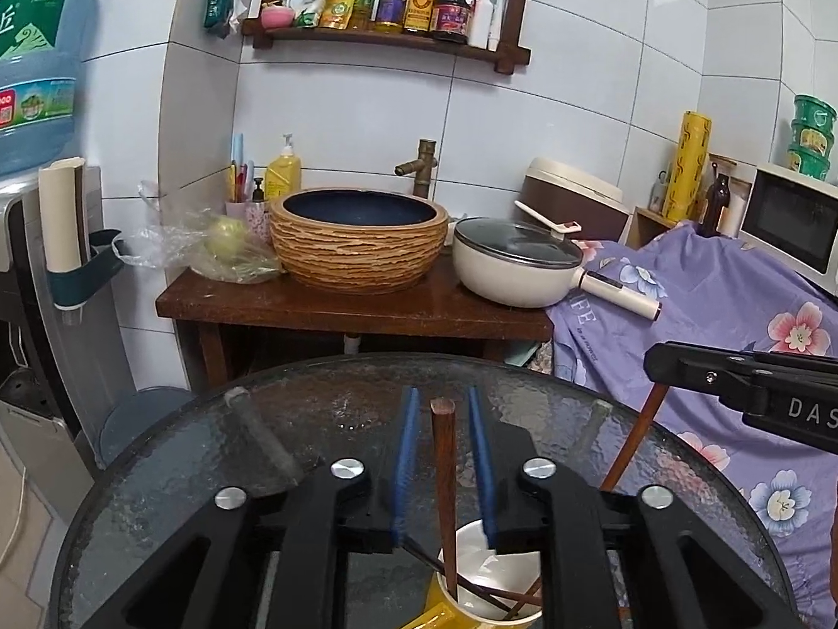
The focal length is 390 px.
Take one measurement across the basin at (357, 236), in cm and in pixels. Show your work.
Real size ≈ 34.5 cm
Edges: (271, 237), (443, 245)
Size in the image = √((443 − 271)² + (245 − 237)²) = 172 px
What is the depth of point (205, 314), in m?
0.62
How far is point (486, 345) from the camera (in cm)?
78.4
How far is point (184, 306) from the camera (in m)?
0.61
